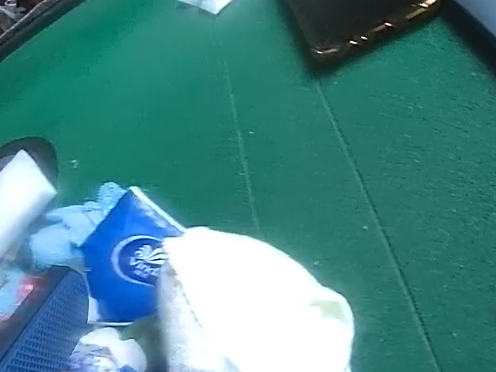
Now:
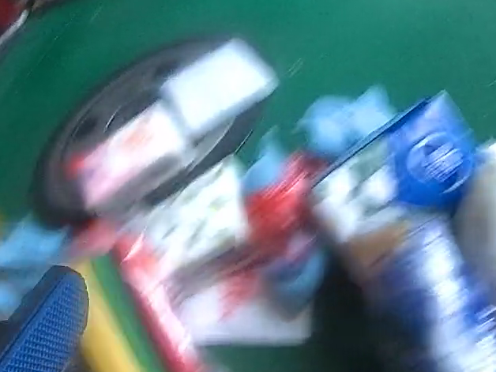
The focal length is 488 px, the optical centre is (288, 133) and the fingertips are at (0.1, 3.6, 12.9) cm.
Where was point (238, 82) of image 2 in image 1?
[21, 191]
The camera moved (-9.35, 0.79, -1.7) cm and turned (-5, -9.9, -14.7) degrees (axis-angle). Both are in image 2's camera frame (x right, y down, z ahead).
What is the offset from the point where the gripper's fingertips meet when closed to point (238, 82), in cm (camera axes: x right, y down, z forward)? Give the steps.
Match in image 1: (21, 191)
Lens distortion: too large to triangulate
Depth by eye ~ 33.9 cm
Right of the camera = (x - centre x) * depth / focal length = (238 - 288) * 33.9 / 488 = -3.5 cm
Down from the camera = (y - centre y) * depth / focal length = (82 - 133) * 33.9 / 488 = -3.5 cm
From the fingertips = (right, down, depth) - fingertips = (-3.5, -3.5, 33.9) - (0.1, 3.6, 12.9) = (-3.6, -7.1, 21.0) cm
Would the fingertips close on that exact spot? no
